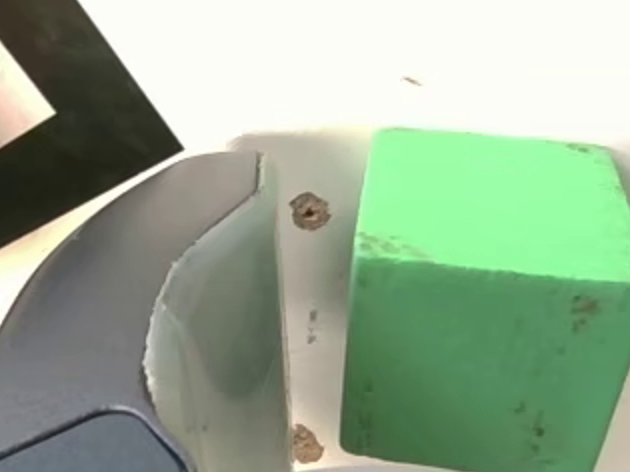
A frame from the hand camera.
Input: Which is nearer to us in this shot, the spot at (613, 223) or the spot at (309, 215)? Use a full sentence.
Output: Of the spot at (613, 223) and the spot at (309, 215), the shallower in depth is the spot at (613, 223).
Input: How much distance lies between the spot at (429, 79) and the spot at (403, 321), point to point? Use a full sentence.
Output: Going straight from the spot at (429, 79) to the spot at (403, 321) covers 0.046 m.
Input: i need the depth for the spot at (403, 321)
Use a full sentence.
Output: The spot at (403, 321) sits 0.109 m from the camera.
